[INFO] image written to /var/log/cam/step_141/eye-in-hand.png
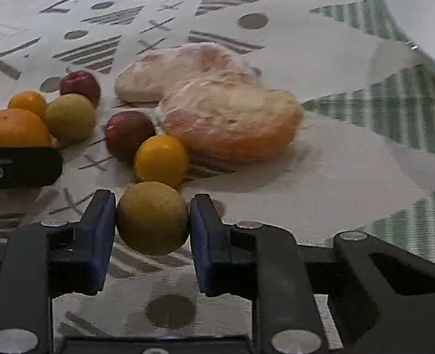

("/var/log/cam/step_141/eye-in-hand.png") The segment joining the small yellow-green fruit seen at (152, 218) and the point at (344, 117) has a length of 12.8 cm.
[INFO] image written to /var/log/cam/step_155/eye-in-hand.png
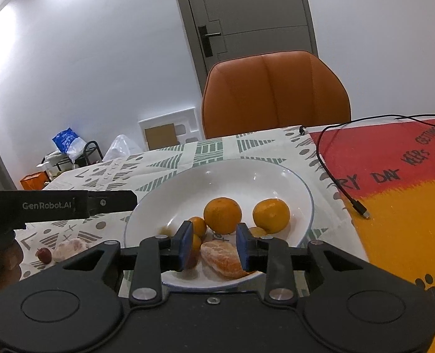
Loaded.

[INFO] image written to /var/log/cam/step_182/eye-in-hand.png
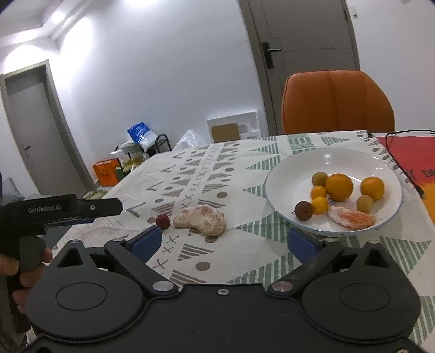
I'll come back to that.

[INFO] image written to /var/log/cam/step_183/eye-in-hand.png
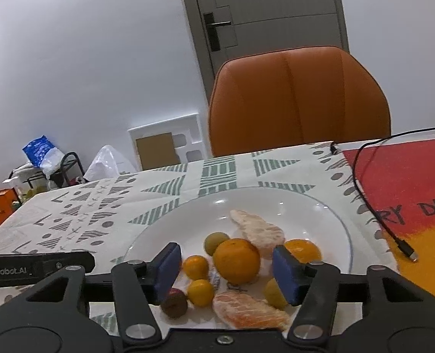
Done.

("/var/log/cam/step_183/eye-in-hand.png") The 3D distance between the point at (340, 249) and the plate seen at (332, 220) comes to 3.7 cm.
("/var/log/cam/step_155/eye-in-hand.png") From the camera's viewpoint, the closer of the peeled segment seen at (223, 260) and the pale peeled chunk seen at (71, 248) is the peeled segment.
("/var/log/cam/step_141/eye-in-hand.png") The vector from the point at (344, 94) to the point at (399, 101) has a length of 2.8 cm.
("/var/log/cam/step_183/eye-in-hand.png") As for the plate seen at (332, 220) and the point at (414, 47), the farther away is the point at (414, 47).
